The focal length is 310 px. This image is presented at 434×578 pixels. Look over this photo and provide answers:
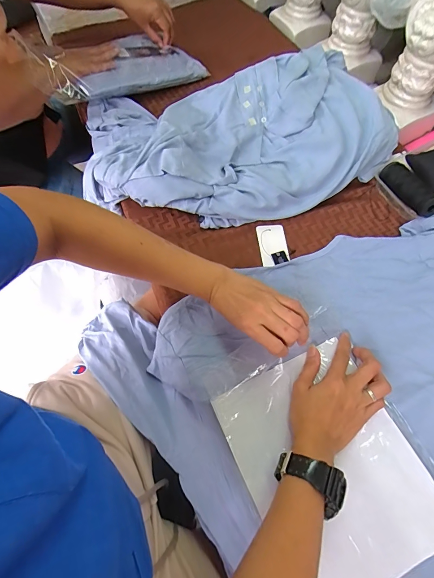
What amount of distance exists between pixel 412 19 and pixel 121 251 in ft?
2.22

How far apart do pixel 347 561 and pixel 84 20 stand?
1138mm

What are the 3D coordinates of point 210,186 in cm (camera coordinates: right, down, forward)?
(-1.1, -17.0, 51.7)

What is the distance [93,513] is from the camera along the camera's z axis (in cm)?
28.0

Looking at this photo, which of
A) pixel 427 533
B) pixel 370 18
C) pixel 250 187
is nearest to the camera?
pixel 427 533

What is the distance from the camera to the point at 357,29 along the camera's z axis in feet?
2.28

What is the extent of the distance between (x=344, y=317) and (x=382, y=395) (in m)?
0.12

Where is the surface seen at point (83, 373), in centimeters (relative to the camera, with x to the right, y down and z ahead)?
(-21.5, 13.6, 50.2)

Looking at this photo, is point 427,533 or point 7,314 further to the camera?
point 7,314

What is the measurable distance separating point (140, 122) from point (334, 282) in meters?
0.46

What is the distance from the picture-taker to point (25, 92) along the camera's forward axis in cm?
51.5

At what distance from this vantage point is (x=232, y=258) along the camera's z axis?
0.51m

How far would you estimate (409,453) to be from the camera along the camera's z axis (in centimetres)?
39.0

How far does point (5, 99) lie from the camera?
0.47 metres

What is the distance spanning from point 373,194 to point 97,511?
610 millimetres

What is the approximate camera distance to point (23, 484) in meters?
0.24

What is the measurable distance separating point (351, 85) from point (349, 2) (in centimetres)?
24.5

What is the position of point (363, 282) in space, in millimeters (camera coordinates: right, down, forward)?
(230, -10, 491)

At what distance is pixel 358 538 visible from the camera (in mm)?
356

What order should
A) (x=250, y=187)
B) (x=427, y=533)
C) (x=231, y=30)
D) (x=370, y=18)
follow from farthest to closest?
(x=231, y=30), (x=370, y=18), (x=250, y=187), (x=427, y=533)

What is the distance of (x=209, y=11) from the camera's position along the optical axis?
831 mm

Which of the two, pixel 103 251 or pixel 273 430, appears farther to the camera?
pixel 273 430

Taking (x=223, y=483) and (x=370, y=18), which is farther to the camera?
(x=370, y=18)
